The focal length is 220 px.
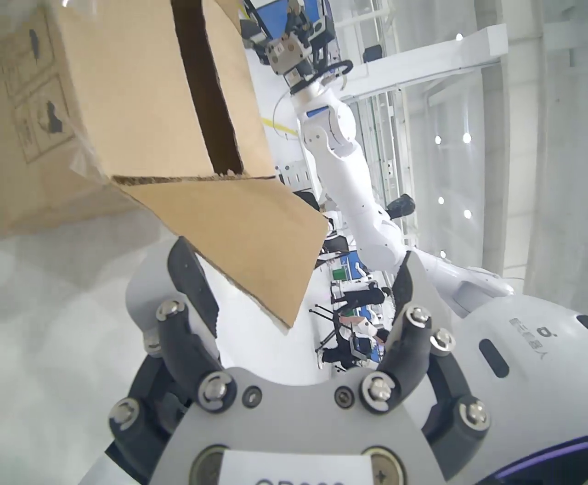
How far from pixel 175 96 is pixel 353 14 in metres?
8.686

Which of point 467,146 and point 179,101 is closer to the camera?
point 179,101

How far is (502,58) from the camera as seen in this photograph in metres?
5.058

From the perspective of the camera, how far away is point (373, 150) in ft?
25.651

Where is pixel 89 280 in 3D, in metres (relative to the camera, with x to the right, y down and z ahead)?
(-0.226, 0.040, 0.224)

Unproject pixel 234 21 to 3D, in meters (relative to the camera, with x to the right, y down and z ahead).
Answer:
(-0.100, -0.338, 0.312)

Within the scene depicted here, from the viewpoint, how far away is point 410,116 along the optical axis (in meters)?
7.276

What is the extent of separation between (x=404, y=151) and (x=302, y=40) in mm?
8705

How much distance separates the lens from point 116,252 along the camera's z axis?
257 millimetres

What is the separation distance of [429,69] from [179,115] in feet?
26.480

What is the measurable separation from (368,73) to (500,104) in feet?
13.043

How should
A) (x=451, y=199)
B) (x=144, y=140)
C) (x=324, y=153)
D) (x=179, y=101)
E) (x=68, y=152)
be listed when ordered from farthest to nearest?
(x=451, y=199) > (x=324, y=153) > (x=179, y=101) > (x=144, y=140) > (x=68, y=152)

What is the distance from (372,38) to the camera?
6.066 m

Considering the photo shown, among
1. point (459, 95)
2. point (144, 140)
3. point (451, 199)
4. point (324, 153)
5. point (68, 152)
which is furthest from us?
point (451, 199)

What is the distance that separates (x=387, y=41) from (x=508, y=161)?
4.999m

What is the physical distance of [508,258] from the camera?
689.3cm

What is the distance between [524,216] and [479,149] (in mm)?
2588

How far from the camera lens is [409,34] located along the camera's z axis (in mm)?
5751

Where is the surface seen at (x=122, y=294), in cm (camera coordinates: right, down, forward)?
(-21.4, 6.2, 25.6)

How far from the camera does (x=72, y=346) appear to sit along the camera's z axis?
0.648ft

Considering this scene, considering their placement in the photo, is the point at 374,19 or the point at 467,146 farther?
the point at 467,146

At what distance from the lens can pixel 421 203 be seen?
8.181 meters

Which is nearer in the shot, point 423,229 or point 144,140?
point 144,140
